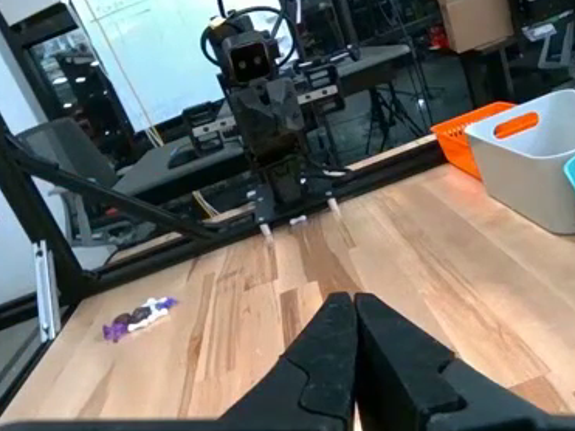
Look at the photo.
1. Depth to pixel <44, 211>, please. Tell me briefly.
The depth at pixel <44, 211> is 0.74 m.
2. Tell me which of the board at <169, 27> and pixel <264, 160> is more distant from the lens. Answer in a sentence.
Ranking the board at <169, 27> and pixel <264, 160> by depth, the farther comes out as the board at <169, 27>.
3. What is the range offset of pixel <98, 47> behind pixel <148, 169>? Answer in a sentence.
Along the optical axis, pixel <98, 47> lies beyond pixel <148, 169> by 1.87 m.
